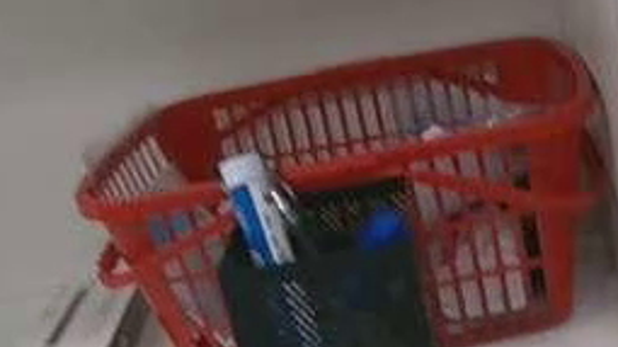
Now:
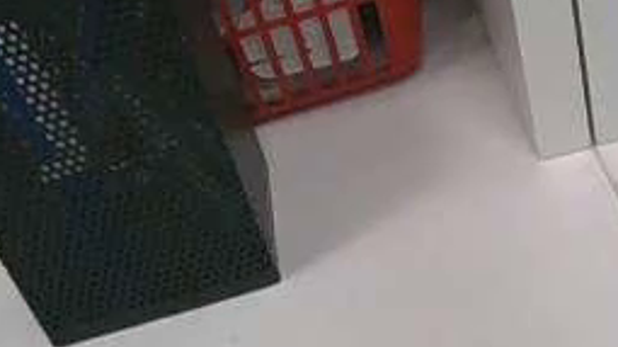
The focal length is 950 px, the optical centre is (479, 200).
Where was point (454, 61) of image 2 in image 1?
[599, 313]
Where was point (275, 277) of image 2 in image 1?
out of view
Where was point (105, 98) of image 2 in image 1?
[361, 334]
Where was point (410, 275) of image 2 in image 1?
out of view
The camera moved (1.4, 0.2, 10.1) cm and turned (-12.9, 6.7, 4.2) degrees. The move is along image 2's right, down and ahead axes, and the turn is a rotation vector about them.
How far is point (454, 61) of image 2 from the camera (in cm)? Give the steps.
Same point in image 1: (599, 313)
Lens distortion: small
Without the rotation = (599, 313) rotated by (12.9, -6.7, -4.2) degrees = (487, 93)
Parallax in x = 487 - 454 = 33 px
Pixels from centre = 487 - 479 = 8 px
Depth = (focal length * move right - pixels from centre * move ahead) / parallax = (950 * 1.4 - 8 * 10.1) / 33 = (1330 - 80.8) / 33 = 1249.2 / 33 = 37.9 cm
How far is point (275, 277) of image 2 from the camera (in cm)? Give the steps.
Same point in image 1: out of view, so can't triangulate
Estimated depth ≈ 29.2 cm
